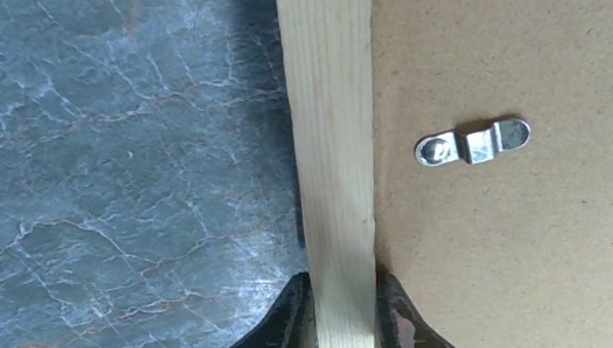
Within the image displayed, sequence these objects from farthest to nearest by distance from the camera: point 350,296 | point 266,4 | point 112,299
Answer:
point 112,299 > point 350,296 > point 266,4

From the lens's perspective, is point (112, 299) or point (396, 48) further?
point (112, 299)

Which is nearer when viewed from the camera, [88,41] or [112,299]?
[88,41]

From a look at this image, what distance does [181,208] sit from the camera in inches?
5.72

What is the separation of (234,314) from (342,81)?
0.285ft

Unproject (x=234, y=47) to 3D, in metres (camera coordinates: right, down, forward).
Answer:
(-0.014, -0.025, 0.120)

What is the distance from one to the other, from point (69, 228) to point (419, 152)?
8.7 centimetres

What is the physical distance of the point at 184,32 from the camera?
0.387 ft

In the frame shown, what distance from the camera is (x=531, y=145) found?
0.13m

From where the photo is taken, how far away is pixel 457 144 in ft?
0.42

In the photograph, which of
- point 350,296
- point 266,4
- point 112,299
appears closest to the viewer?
point 266,4

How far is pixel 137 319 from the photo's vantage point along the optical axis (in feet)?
0.56

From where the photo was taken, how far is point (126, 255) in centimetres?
15.5

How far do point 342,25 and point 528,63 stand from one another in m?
0.04

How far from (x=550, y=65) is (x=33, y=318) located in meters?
0.15

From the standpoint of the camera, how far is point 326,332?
0.482ft

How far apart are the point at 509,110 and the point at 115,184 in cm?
9.0

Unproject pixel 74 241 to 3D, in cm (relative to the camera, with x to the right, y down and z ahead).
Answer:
(-5.8, 1.7, 15.1)

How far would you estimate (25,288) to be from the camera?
16.2 cm

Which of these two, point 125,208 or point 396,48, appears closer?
point 396,48

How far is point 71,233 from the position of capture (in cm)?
15.0

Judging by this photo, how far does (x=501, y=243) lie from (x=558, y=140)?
0.03m

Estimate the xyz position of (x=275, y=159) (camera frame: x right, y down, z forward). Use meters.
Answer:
(-0.007, -0.003, 0.136)
